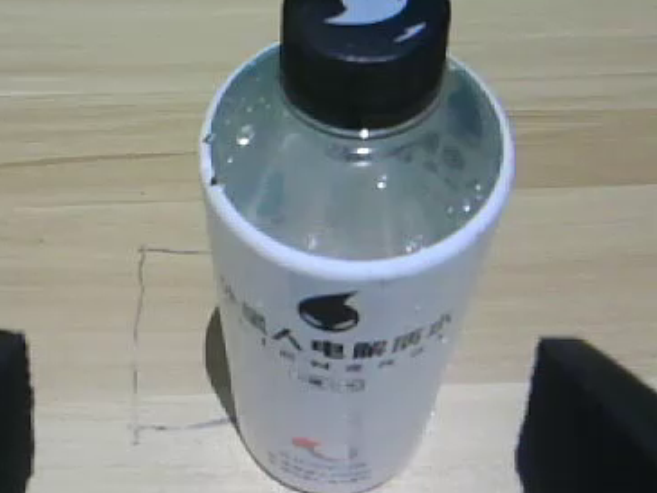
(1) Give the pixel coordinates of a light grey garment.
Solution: I'd need a view that shows the light grey garment, and this one doesn't.
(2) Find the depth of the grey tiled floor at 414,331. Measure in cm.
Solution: I can't spot any grey tiled floor.
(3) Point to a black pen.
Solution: I can't find the black pen in this picture.
